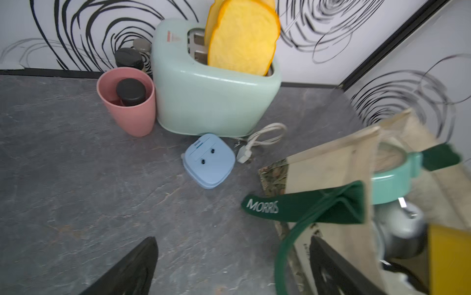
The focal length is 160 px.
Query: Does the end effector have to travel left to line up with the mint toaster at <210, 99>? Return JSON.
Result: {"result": true}
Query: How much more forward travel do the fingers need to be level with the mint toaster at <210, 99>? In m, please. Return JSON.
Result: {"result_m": 0.220}
